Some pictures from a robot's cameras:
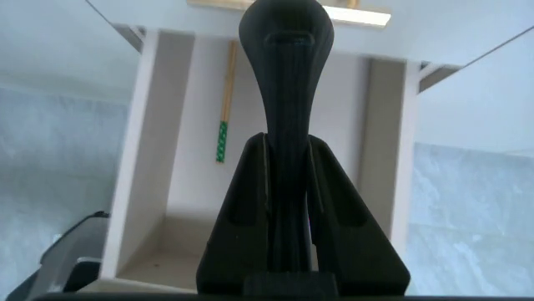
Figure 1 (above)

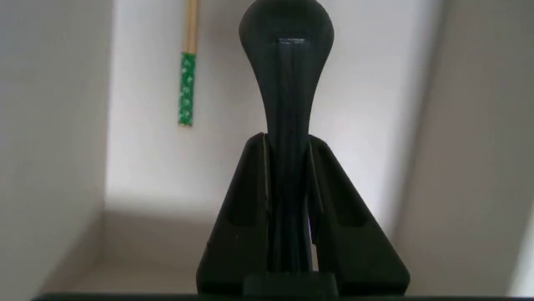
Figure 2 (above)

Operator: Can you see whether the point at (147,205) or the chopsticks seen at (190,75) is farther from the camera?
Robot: the point at (147,205)
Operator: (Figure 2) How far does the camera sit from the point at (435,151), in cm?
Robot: 25.8 cm
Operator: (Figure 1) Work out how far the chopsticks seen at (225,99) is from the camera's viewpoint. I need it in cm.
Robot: 48.7 cm
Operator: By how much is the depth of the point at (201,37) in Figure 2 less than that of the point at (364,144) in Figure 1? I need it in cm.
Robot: 24.4 cm
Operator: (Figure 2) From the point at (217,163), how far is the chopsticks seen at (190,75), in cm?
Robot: 9.4 cm
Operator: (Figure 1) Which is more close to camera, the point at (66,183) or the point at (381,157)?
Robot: the point at (381,157)
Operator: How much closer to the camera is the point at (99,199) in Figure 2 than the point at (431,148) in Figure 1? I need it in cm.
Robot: 43.5 cm
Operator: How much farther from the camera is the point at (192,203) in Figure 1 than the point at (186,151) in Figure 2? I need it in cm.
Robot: 20.1 cm
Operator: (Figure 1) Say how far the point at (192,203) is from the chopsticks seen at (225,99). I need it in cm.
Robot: 19.5 cm
